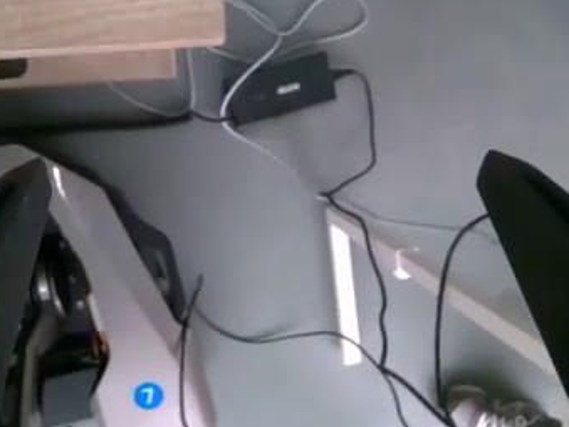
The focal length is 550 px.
Between pixel (370, 384) and pixel (104, 115), the one closer to the camera is pixel (104, 115).
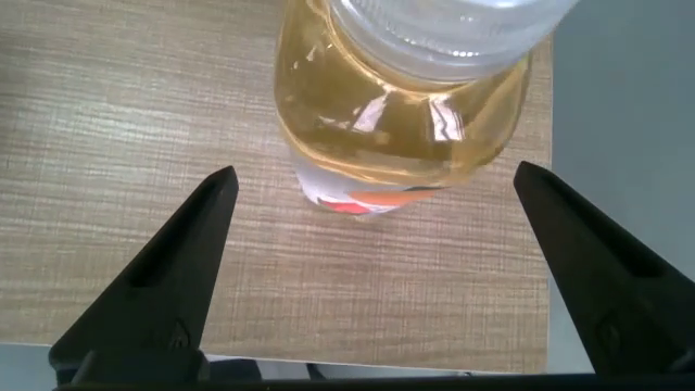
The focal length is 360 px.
Between pixel (348, 223) and pixel (583, 280), the one closer to the camera is pixel (583, 280).
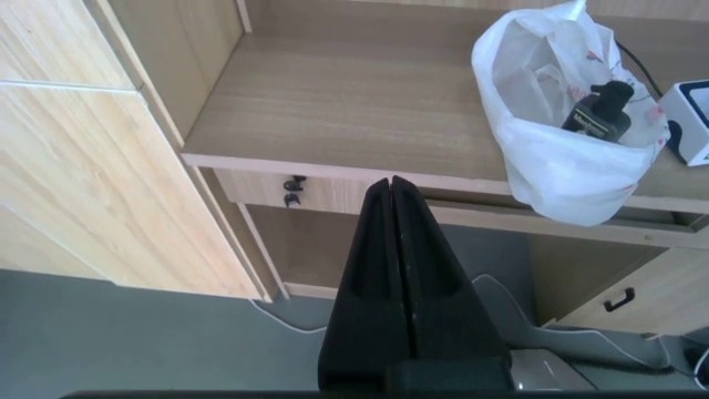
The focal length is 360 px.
Between pixel (547, 343) and pixel (31, 225), the one closer to the camera is pixel (31, 225).
